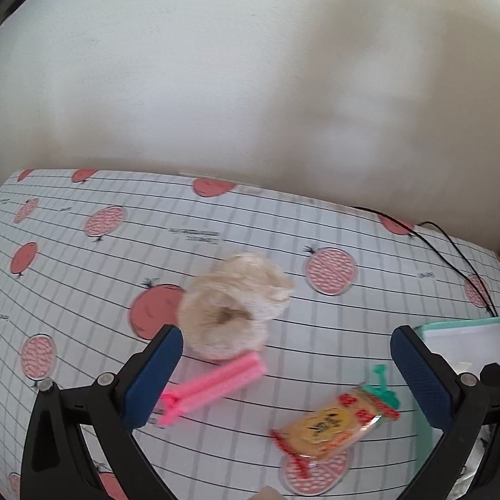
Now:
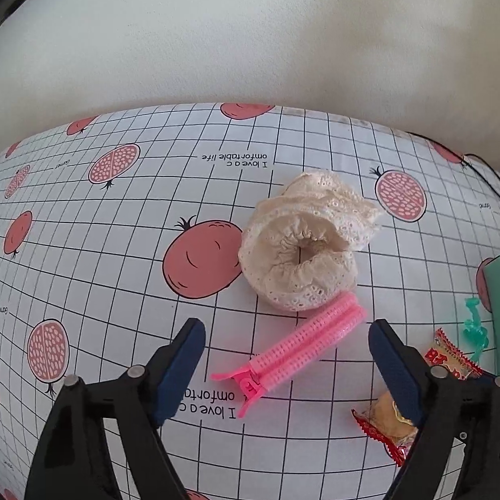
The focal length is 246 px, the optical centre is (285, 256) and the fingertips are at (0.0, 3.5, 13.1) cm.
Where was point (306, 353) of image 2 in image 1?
[215, 389]
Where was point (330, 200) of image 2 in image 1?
[244, 280]
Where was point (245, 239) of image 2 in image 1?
[182, 303]
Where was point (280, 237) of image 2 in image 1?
[208, 304]
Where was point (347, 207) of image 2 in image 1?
[257, 286]
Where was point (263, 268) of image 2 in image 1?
[194, 325]
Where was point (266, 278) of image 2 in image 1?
[194, 332]
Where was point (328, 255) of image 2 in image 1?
[238, 321]
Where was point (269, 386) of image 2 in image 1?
[185, 408]
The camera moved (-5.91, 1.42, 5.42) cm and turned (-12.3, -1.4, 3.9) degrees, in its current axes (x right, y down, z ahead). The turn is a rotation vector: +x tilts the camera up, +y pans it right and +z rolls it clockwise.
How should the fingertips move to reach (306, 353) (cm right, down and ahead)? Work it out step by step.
Match in image 1: (215, 389)
Lens distortion: too large to triangulate
Depth ≈ 13.4 cm
Right of the camera ≈ 1.2 cm
Down from the camera ≈ 5.6 cm
From the fingertips = (right, down, depth) - fingertips = (1.2, 5.6, 13.4) - (0.0, 3.5, 13.1) = (1.2, 2.1, 0.3) cm
Would closing now pinch that exact spot? no
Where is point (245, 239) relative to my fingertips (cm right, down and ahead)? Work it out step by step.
Match in image 1: (182, 303)
Lens distortion: too large to triangulate
Depth ≈ 15.7 cm
Right of the camera = (x - centre x) × depth / focal length = (245 - 285) × 15.7 / 246 = -2.6 cm
Down from the camera = (y - centre y) × depth / focal length = (239 - 256) × 15.7 / 246 = -1.1 cm
From the fingertips = (right, down, depth) - fingertips = (-2.6, -1.1, 15.7) - (0.0, 3.5, 13.1) = (-2.6, -4.6, 2.6) cm
Would closing now pinch that exact spot? no
